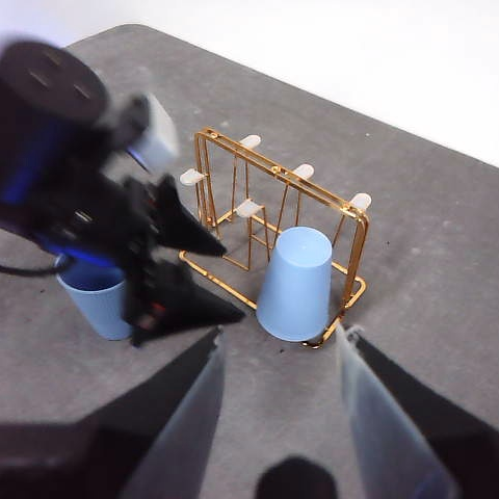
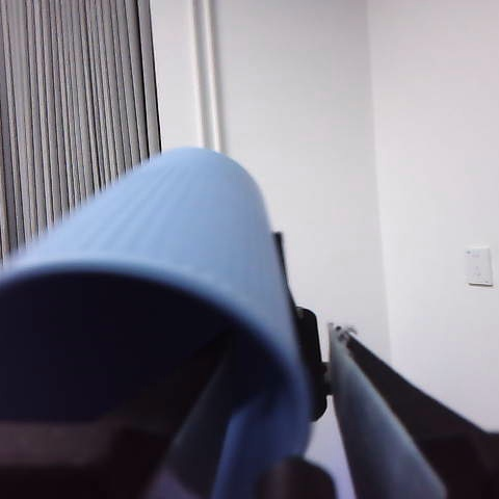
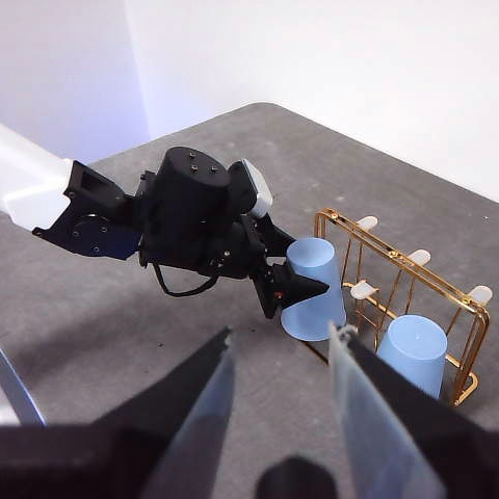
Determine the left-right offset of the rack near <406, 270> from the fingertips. From here, 0.119m to the right.
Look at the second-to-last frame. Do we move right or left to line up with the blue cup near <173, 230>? I'd say left.
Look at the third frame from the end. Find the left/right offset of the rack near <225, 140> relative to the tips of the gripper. Roughly 0.072m to the left for the rack near <225, 140>.
